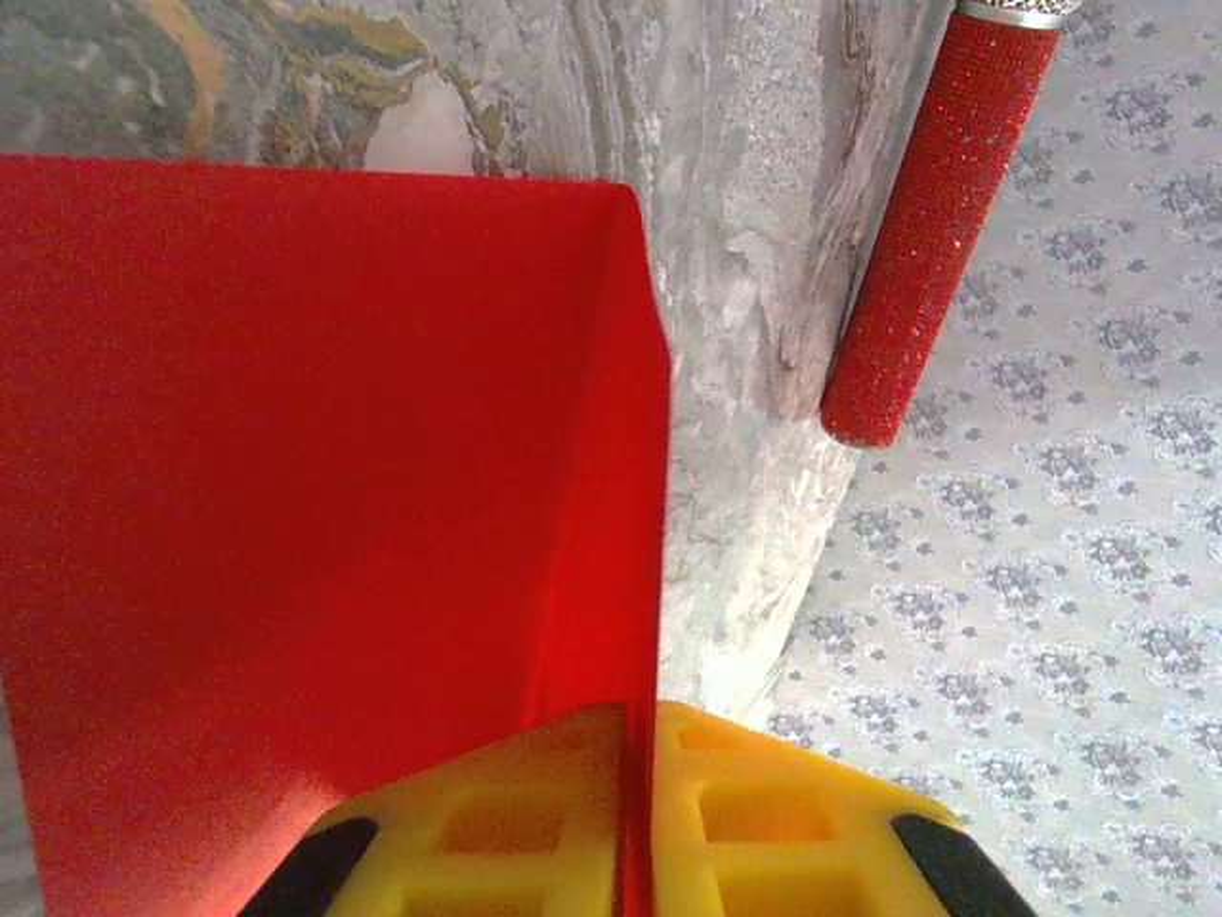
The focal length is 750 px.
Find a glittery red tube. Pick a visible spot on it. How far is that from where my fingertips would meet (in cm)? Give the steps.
Where the fingertips would meet: at (631, 741), depth ~ 9.3 cm
Glittery red tube: at (990, 65), depth ~ 26.7 cm
Ahead = object depth - fingertip depth = 26.7 - 9.3 = 17.4 cm
Right of the fingertips ~ 13.2 cm
Down from the fingertips ~ -17.7 cm
Straight-line distance = sqrt(ahead**2 + right**2 + down**2) = sqrt(17.4**2 + 13.2**2 + (-17.7)**2) = 28.1 cm
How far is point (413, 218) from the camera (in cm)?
8.7
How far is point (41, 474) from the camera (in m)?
0.06
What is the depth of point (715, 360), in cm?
21.2
